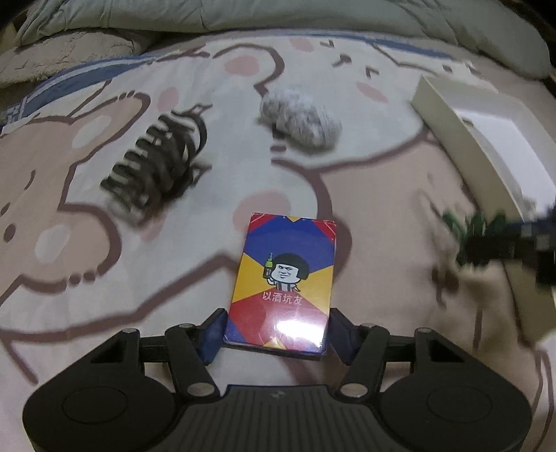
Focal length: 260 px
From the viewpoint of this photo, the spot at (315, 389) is 0.063m away.
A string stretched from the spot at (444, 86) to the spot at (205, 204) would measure 0.338m.
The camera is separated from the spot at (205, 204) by 0.205m.
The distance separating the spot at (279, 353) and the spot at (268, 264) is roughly 0.056m.
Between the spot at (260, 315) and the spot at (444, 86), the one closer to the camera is the spot at (260, 315).
